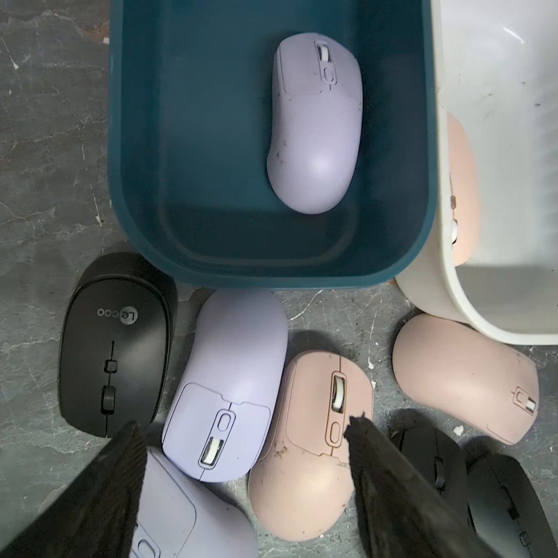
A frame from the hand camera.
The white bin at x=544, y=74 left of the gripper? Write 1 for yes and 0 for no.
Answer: 0
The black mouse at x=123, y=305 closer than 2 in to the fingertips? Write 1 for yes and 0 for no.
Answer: 0
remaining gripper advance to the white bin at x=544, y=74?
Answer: around 22.7 cm
